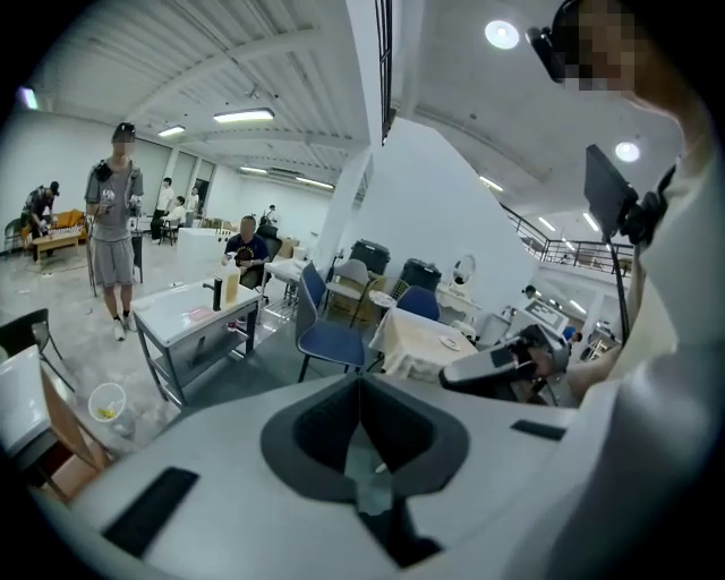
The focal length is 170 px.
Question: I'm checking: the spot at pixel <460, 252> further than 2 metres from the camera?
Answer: Yes

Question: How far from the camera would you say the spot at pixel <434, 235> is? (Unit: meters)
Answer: 2.86

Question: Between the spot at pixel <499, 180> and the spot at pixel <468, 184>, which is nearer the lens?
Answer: spot at pixel <468, 184>

